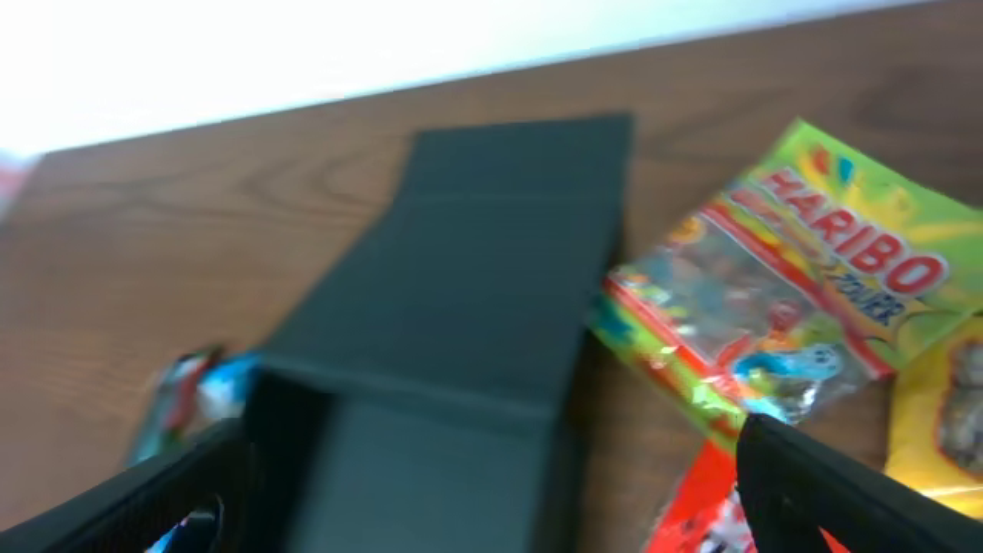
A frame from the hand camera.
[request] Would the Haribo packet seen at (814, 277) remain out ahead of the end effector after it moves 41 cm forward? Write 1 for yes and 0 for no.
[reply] 0
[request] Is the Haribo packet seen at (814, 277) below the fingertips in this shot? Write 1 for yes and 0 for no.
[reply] 0
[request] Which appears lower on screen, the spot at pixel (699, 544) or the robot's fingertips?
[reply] the spot at pixel (699, 544)
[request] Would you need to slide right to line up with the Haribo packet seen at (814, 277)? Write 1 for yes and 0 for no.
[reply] 1
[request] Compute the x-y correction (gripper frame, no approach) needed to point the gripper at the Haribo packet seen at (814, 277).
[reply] right 17.6 cm and down 4.1 cm
